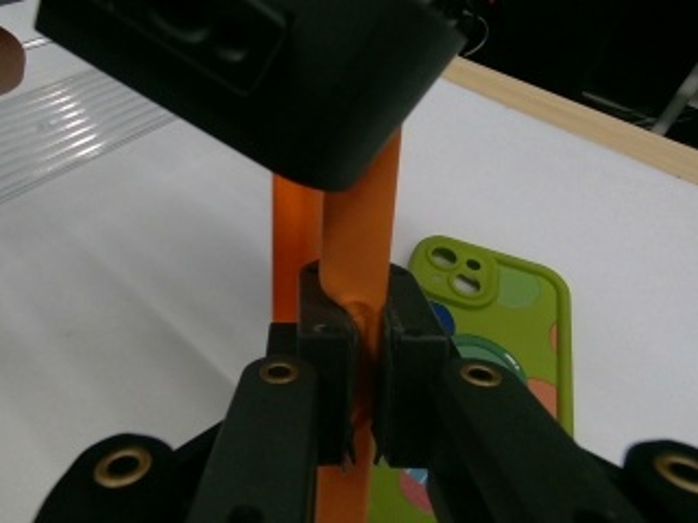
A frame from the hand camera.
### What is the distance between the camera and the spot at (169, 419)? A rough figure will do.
Approximately 7 inches.

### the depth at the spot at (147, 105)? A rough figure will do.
Approximately 13 inches.

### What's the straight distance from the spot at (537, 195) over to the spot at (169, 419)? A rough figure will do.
Approximately 10 inches.

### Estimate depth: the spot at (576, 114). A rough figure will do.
Approximately 16 inches.

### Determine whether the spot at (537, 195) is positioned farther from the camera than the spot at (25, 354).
Yes.

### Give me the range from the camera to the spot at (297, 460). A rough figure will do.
Approximately 2 inches.

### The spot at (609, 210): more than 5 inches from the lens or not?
Yes.

